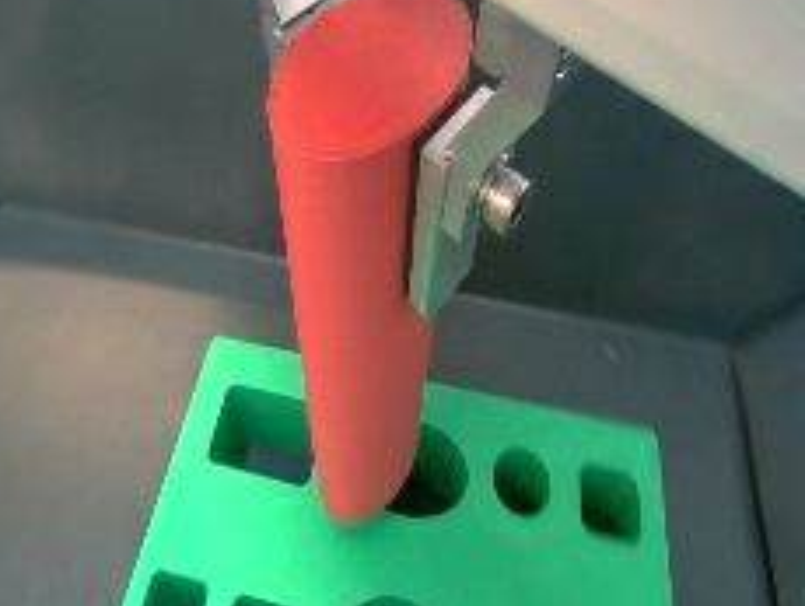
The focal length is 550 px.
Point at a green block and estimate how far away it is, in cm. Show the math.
Position in the image: (523, 551)
Edge pixels: (138, 562), (666, 562)
Size in the image = 666 - 138 = 528 px
True size ≈ 23.4 cm
Distance = focal length × true size / size in the image = 550 × 23.4 / 528 = 24.4 cm
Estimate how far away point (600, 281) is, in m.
0.34
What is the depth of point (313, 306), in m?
0.13
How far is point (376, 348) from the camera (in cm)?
14.3
